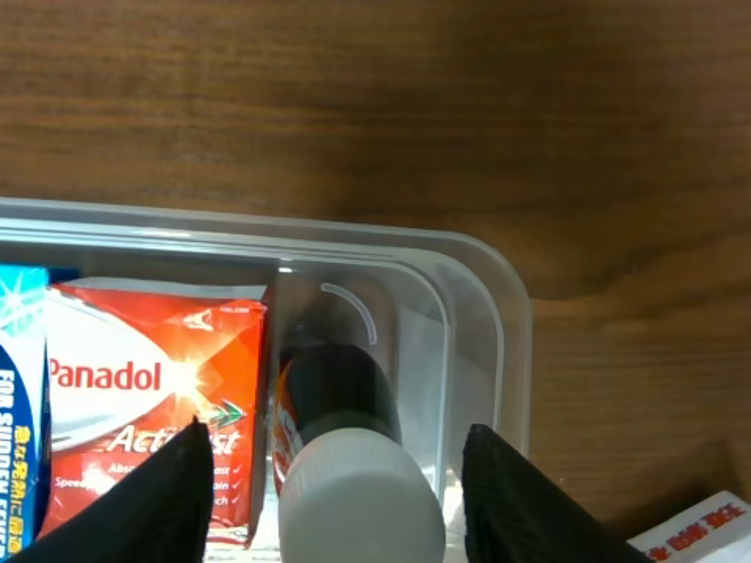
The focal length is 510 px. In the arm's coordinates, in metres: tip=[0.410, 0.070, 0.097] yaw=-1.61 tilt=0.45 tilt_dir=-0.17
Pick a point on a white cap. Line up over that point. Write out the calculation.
White cap: at (362, 516)
Going straight down, the gripper lands at: (336, 465)
Offset right in the picture ≈ 0.002 m
Offset up in the picture ≈ 0.002 m
Picture right, in the arm's axes = (cos(yaw), sin(yaw)) = (cos(-1.61), sin(-1.61)) = (-0.039, -0.999)
Picture up, in the arm's axes = (-sin(yaw), cos(yaw)) = (0.999, -0.039)
Move = offset right × picture right + offset up × picture up = 0.002 × (-0.039, -0.999) + 0.002 × (0.999, -0.039) = (0.002, -0.002) m
Goal = tip + move = (0.410, 0.070) + (0.002, -0.002) = (0.412, 0.068) m
Distance to move = √(0.002² + (-0.002)²) = 0.003 m
Lined up before the move (within 0.02 m)? 0.003 < 0.02, so yes
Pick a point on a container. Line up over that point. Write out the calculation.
Container: at (309, 255)
Going straight down, the gripper lands at: (336, 465)
Offset right in the picture ≈ -0.005 m
Offset up in the picture ≈ 0.046 m
Picture right, in the arm's axes = (cos(yaw), sin(yaw)) = (cos(-1.61), sin(-1.61)) = (-0.039, -0.999)
Picture up, in the arm's axes = (-sin(yaw), cos(yaw)) = (0.999, -0.039)
Move = offset right × picture right + offset up × picture up = -0.005 × (-0.039, -0.999) + 0.046 × (0.999, -0.039) = (0.046, 0.003) m
Goal = tip + move = (0.410, 0.070) + (0.046, 0.003) = (0.456, 0.073) m
Distance to move = √(0.046² + 0.003²) = 0.046 m
Lined up before the move (within 0.02 m)? 0.046 ≥ 0.02, so no
